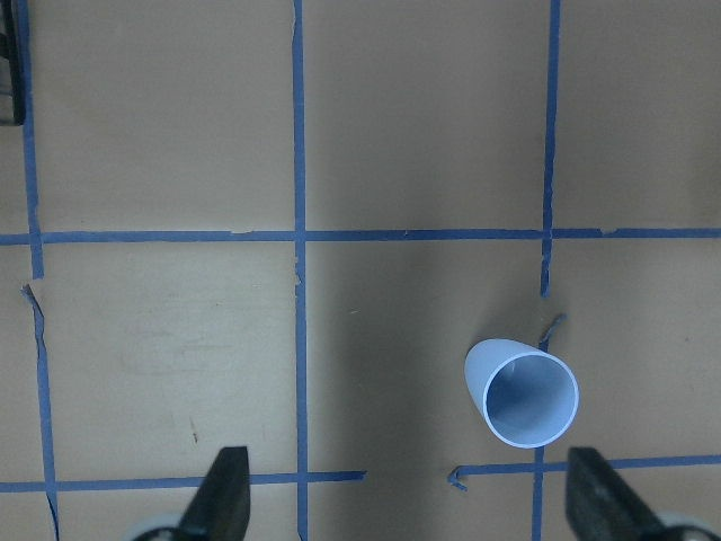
the cup seen at 524,389 horizontal side vs hand	Right.
remaining stroke from the jaw tips to the cup seen at 524,389	331 millimetres.
